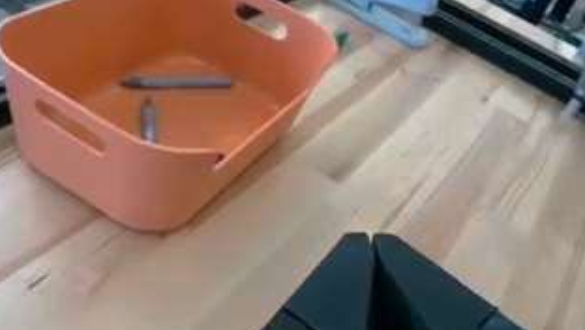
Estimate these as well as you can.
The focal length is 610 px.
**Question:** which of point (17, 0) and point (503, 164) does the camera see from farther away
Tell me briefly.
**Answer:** point (17, 0)

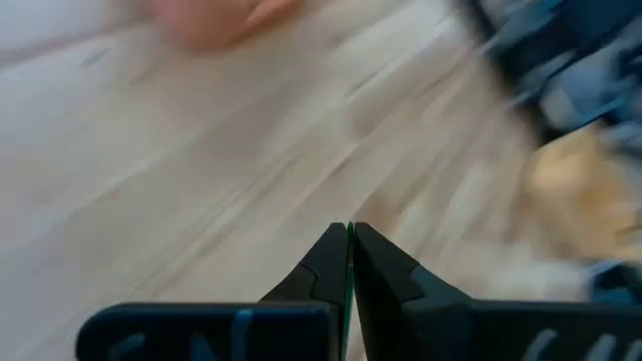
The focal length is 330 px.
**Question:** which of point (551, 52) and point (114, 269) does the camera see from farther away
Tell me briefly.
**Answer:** point (551, 52)

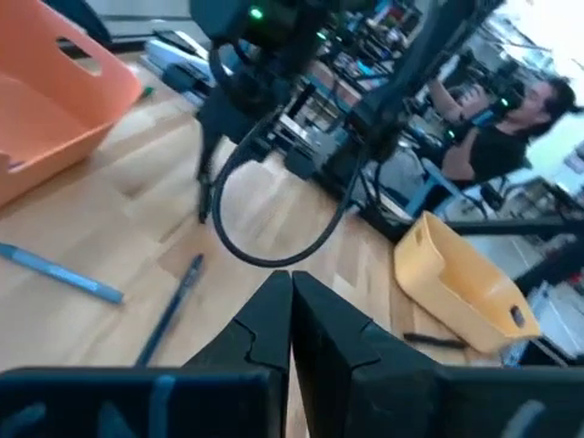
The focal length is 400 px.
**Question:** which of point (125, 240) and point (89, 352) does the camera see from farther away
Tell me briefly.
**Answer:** point (125, 240)

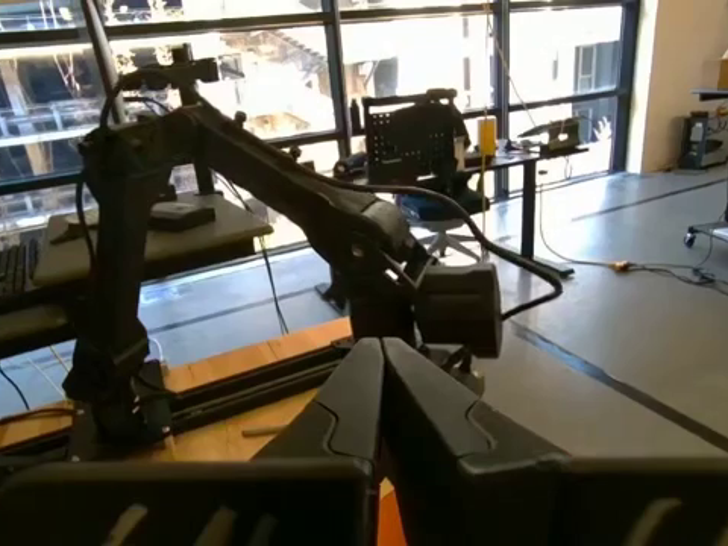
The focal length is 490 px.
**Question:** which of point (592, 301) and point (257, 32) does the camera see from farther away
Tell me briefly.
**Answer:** point (257, 32)

